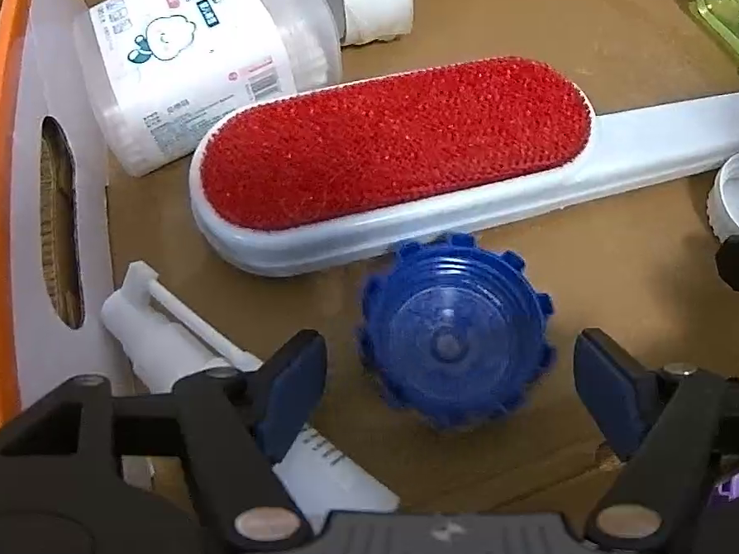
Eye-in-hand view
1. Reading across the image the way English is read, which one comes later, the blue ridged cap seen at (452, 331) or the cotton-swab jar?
The blue ridged cap
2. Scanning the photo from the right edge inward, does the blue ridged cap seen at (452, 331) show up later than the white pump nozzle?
No
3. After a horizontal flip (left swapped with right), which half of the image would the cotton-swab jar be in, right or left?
Right
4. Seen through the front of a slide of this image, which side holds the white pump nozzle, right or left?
Left
